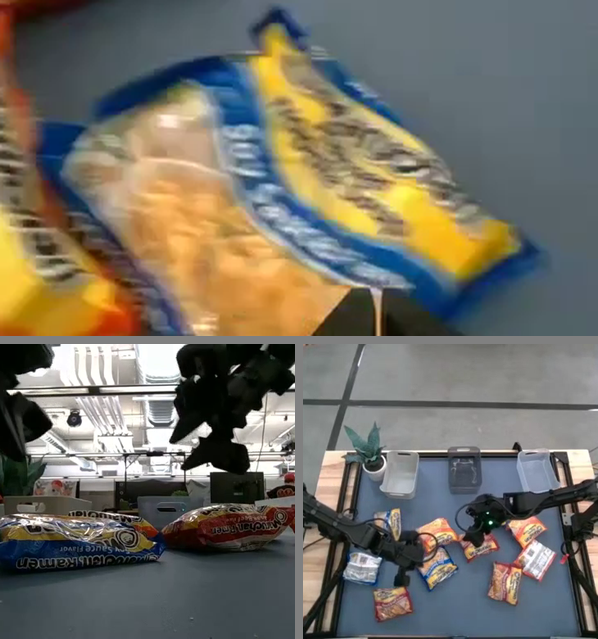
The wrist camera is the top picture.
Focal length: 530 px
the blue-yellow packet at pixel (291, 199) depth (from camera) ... 171 mm
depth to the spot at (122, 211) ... 164 mm
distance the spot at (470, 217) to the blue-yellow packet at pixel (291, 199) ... 61 mm
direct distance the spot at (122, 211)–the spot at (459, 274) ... 108 mm
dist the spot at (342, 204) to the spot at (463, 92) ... 85 mm
